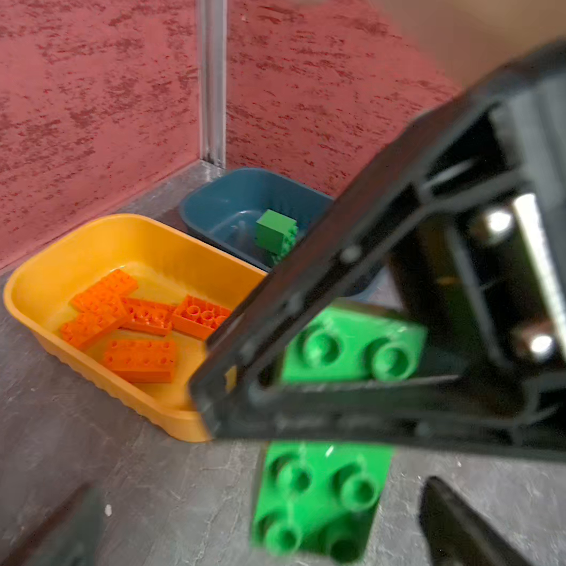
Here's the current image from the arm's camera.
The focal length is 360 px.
Question: In the end effector's frame, where vertically is the green brick at pixel (324,481) compared with the gripper's line of pointing? Answer in millimeters. No need to be exact. Format: JSON Positive means up.
Answer: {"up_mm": 10}

Question: hmm, the yellow container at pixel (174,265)... left of my hand or right? Format: JSON
Answer: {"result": "left"}

Question: Need the left-right offset of the orange brick at pixel (142,361) wrt the fingertips. Answer in millimeters. No need to be exact. Format: JSON Positive means right.
Answer: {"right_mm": -104}

Question: Lateral offset direction of the green brick at pixel (324,481) relative to the TCP: left or right? Format: JSON
Answer: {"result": "right"}

Question: Give the depth of the yellow container relative to the camera. Answer in millimeters. No need to be exact. Format: JSON
Answer: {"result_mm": 414}

Question: Checking: how far is the orange brick at pixel (142,361) from my camera right now? Answer in millimeters. No need to be exact. Format: JSON
Answer: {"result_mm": 325}

